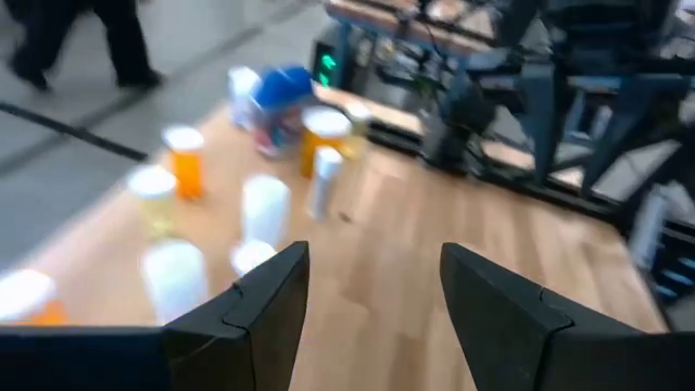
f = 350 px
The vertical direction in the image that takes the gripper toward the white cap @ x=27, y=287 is down.
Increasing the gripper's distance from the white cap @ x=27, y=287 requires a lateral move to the right.
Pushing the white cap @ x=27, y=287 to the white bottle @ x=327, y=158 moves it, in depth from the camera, farther
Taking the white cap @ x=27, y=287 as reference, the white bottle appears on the right side in the photo.
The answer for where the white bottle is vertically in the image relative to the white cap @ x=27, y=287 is up.
